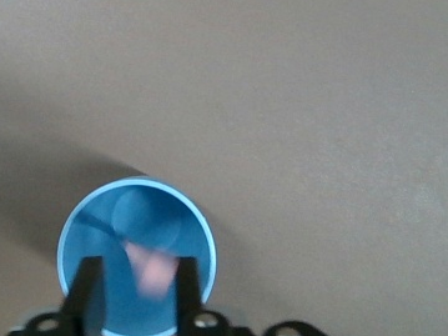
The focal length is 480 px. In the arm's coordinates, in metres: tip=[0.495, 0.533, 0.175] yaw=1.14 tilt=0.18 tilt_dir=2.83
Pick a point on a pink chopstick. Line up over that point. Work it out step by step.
Pink chopstick: pixel (154, 268)
Spot straight below the gripper: (159, 208)
Error right in the picture ≈ -0.004 m
Error up in the picture ≈ -0.039 m
Picture right, in the arm's axes = (cos(yaw), sin(yaw)) = (cos(1.14), sin(1.14)) = (0.418, 0.909)
Picture up, in the arm's axes = (-sin(yaw), cos(yaw)) = (-0.909, 0.418)
Move = error right * picture right + error up * picture up = -0.004 * (0.418, 0.909) + (-0.039) * (-0.909, 0.418) = (0.034, -0.020) m
Target = tip + move = (0.495, 0.533) + (0.034, -0.020) = (0.529, 0.513) m
Distance to move = sqrt(0.034^2 + (-0.020)^2) = 0.039 m
Lined up already (within 0.02 m)? 0.039 >= 0.02, so no
